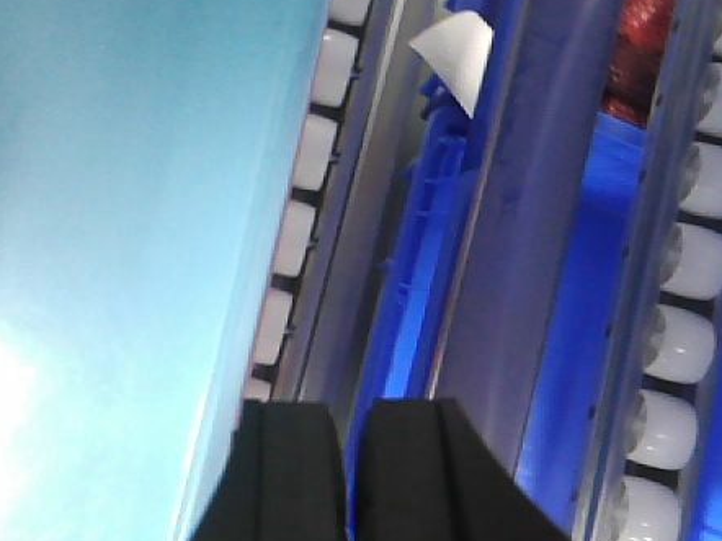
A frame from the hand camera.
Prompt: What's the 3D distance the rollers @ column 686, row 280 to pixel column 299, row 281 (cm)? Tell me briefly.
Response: The rollers @ column 686, row 280 and pixel column 299, row 281 sit about 15.8cm from each other.

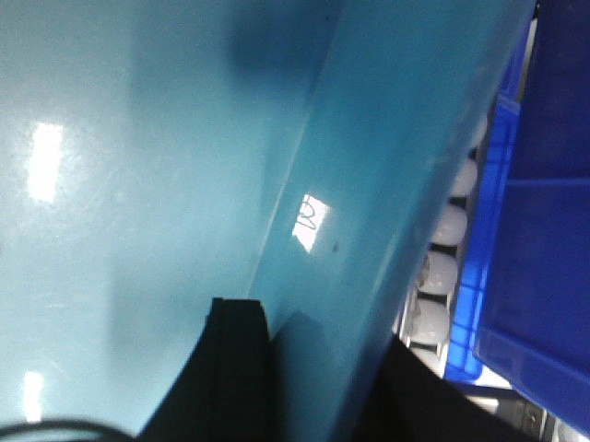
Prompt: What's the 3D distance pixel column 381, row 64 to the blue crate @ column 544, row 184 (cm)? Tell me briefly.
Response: Pixel column 381, row 64 and the blue crate @ column 544, row 184 sit about 23.4cm from each other.

